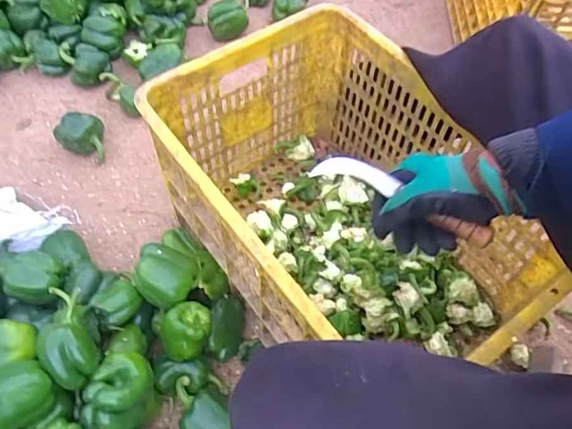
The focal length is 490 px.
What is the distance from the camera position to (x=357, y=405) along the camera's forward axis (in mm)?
332

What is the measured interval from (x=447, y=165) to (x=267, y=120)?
0.425 meters

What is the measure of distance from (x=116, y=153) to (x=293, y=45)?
406mm

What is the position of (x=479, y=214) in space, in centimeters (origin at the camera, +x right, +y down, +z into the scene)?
(17.5, 0.0, 45.0)

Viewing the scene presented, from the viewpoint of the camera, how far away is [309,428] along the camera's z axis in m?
0.331

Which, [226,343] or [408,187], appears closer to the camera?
[408,187]

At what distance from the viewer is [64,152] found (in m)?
0.911

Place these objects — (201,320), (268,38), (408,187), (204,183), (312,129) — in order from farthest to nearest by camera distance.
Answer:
(312,129) → (268,38) → (201,320) → (204,183) → (408,187)

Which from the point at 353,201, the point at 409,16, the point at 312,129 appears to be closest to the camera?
the point at 353,201

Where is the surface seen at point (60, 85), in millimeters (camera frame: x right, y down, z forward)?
(-465, -266, 1006)

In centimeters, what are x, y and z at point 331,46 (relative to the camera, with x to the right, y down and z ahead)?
(7.1, -26.4, 77.4)

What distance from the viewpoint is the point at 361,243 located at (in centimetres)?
74.6

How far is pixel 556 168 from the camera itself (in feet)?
1.318

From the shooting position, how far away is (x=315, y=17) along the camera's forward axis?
721 millimetres

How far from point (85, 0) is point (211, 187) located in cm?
74.2

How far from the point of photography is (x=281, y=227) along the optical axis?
2.612 ft

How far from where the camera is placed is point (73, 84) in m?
0.990

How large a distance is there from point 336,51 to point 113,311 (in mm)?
504

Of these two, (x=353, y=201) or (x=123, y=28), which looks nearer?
(x=353, y=201)

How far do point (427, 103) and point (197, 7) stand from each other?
0.690m

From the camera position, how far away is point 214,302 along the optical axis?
0.671 meters

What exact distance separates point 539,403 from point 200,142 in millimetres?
561

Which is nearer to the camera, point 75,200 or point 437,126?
point 437,126
